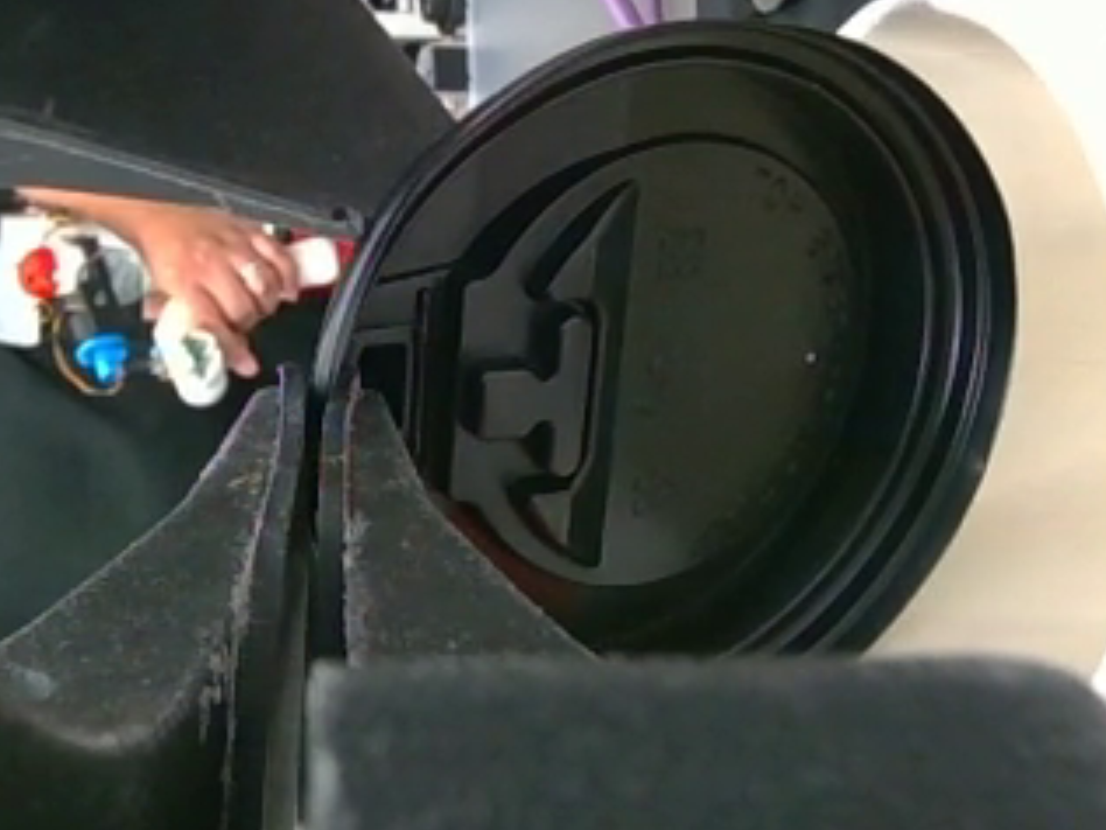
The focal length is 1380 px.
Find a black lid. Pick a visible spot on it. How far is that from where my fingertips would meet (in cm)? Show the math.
Where the fingertips would meet: at (327, 410), depth ≈ 14.9 cm
Black lid: at (673, 316), depth ≈ 15.8 cm
Ahead = object depth − fingertip depth = 15.8 − 14.9 = 0.9 cm
Right of the fingertips ≈ 3.9 cm
Down from the fingertips ≈ -0.9 cm
Straight-line distance = √(ahead² + right² + down²) = √(0.9² + 3.9² + (-0.9)²) = 4.1 cm
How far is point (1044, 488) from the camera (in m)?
0.150
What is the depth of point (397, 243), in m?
0.147
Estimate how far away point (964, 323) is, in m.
0.155
